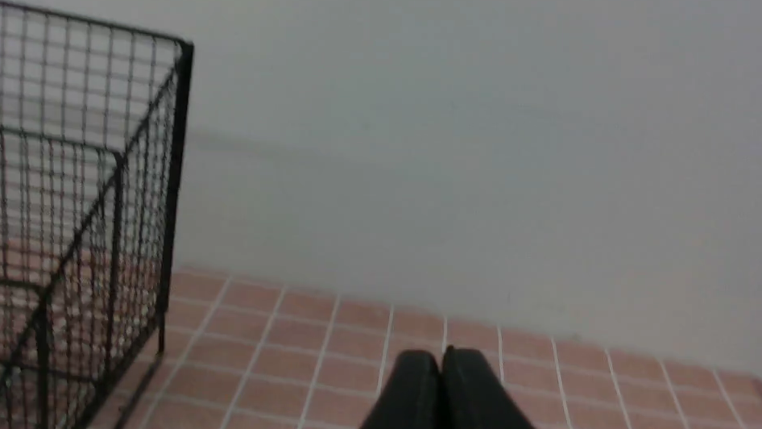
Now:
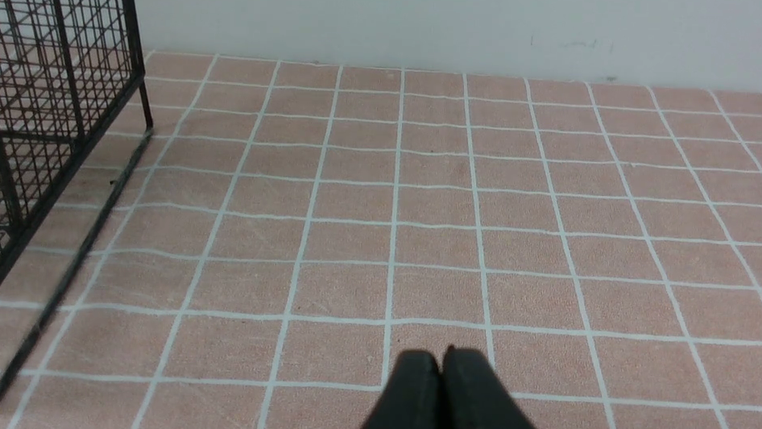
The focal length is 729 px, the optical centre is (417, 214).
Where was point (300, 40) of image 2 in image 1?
[304, 271]
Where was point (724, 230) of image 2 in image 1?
out of view
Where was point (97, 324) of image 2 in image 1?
out of view
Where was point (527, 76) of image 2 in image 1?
[500, 325]
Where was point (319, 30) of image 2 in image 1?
[322, 265]
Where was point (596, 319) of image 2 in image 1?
out of view
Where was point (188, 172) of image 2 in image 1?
[188, 403]
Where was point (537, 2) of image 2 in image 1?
[514, 267]
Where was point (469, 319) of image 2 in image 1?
out of view
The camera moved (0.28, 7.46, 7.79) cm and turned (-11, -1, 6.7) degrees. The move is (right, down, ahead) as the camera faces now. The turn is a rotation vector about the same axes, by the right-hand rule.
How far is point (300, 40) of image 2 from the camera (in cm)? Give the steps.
Same point in image 1: (304, 271)
Lens distortion: small
With the camera's turn undone = (304, 271) rotated by (11, 1, -6.7) degrees = (316, 143)
Disparity in y = 143 - 40 = 103 px
Pixels from centre = 143 - 214 = -71 px
Depth = (focal length · move down - pixels from centre · move ahead) / disparity = (729 · 7.46 - (-71) · 7.79) / 103 = (5438.34 - (-553.09)) / 103 = 5991.43 / 103 = 58.2 cm
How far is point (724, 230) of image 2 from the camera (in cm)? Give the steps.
Same point in image 1: out of view, so can't triangulate
Depth ≈ 44.6 cm
